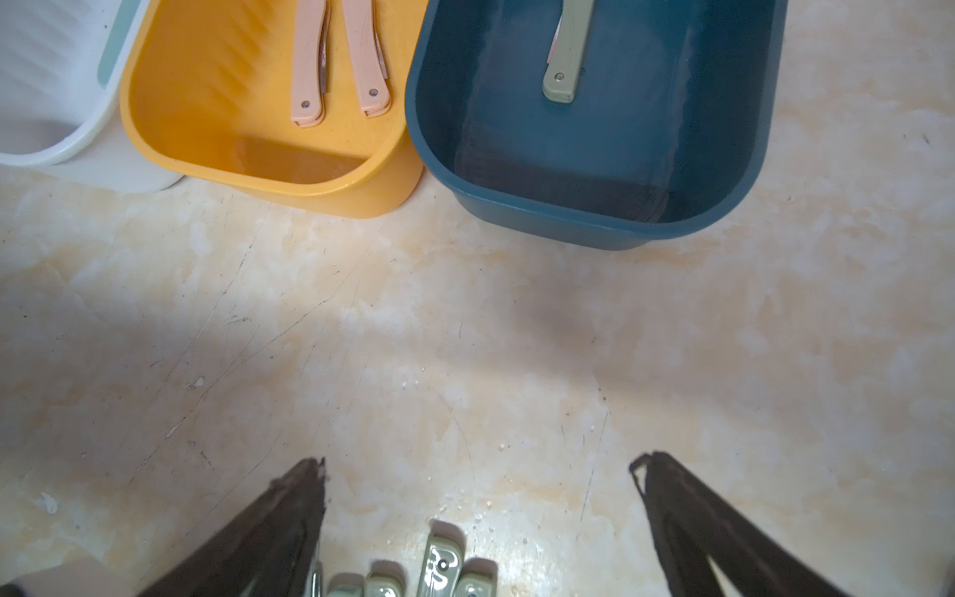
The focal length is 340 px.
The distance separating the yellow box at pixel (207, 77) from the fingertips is 28.3 cm.
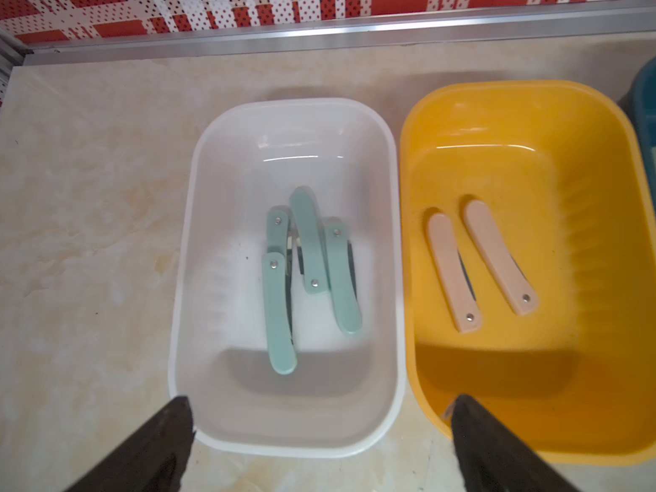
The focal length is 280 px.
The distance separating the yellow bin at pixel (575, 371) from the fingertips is 24.7 cm.
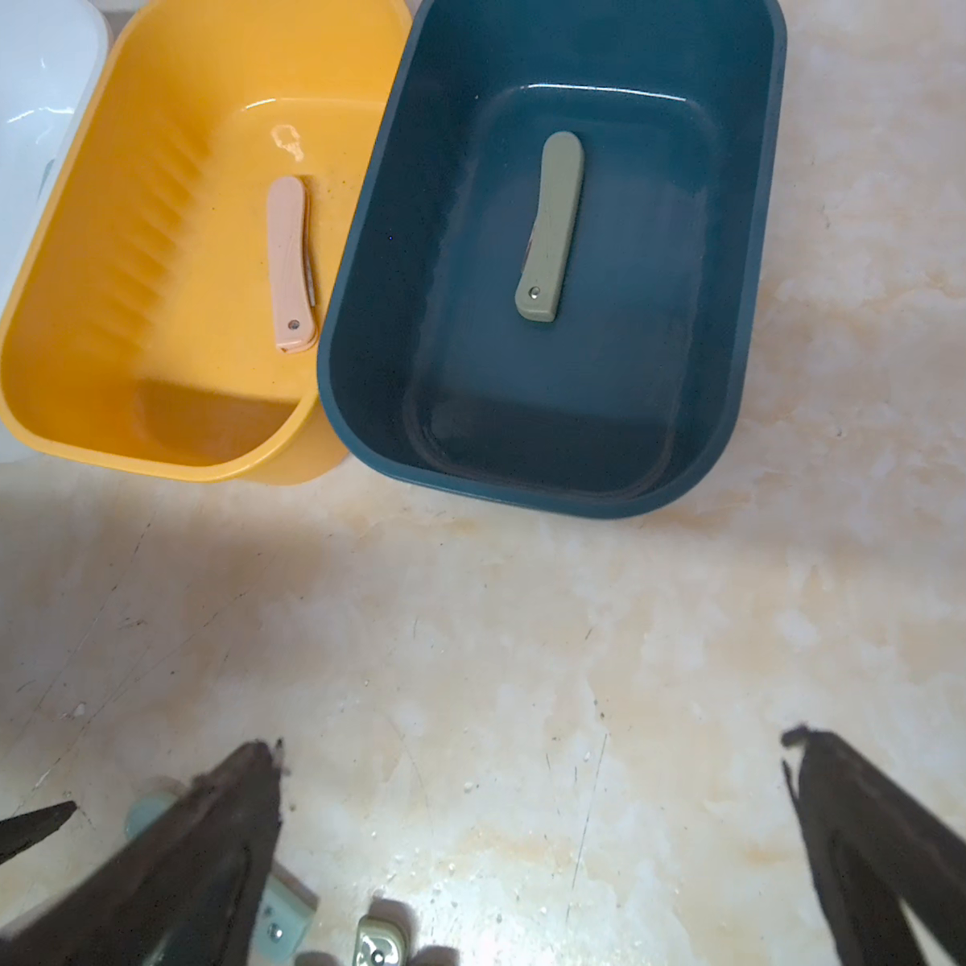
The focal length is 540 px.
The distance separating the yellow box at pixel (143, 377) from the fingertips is 31.9 cm.
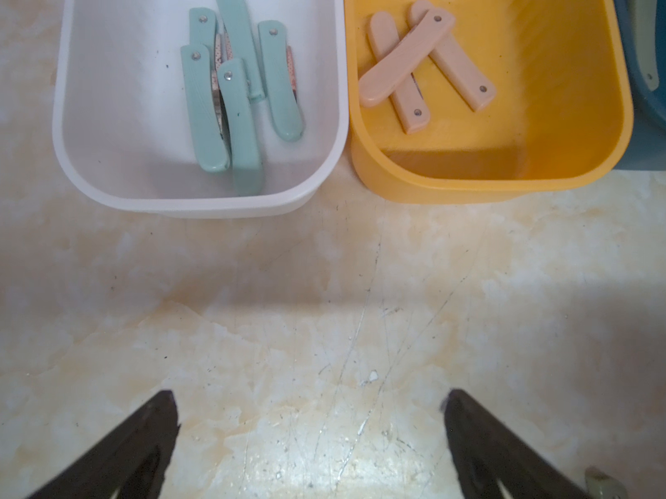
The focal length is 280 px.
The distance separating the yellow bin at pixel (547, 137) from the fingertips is 24.2 cm.
